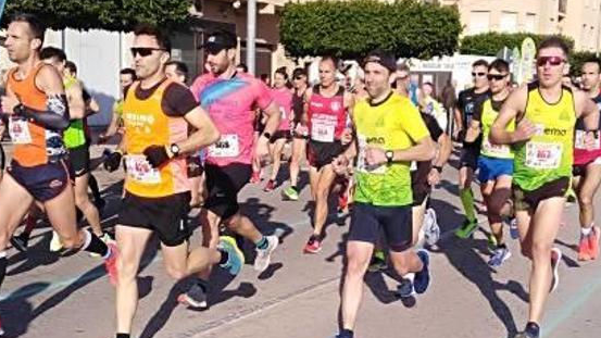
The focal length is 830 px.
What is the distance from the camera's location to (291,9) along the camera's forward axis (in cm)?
2814

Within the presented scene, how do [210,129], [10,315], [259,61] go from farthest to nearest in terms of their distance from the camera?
[259,61], [10,315], [210,129]

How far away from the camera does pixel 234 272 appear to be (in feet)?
20.7

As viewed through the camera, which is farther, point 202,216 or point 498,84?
point 498,84

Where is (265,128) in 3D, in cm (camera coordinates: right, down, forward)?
(-30, -35, 713)

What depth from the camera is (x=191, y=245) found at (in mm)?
8373

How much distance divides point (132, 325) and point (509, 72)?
5.11 m

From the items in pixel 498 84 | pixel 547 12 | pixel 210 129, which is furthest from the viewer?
pixel 547 12

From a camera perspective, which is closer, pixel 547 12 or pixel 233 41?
pixel 233 41

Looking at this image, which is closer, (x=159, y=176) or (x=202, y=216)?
(x=159, y=176)

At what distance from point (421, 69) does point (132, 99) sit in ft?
98.3

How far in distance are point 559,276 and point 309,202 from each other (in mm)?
4825

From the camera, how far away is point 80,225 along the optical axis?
356 inches

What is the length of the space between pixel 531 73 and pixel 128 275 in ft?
65.6

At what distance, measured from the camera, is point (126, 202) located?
4893mm

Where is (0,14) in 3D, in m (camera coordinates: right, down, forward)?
(-4.42, -2.27, 12.00)

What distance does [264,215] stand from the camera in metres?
10.7

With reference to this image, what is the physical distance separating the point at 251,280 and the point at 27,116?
2531 millimetres

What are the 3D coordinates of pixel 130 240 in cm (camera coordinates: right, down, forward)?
(-99, 42, 480)

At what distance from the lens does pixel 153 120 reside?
4803 mm

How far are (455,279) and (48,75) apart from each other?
403cm

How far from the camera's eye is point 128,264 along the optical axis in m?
4.74

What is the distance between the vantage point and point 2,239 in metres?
5.27
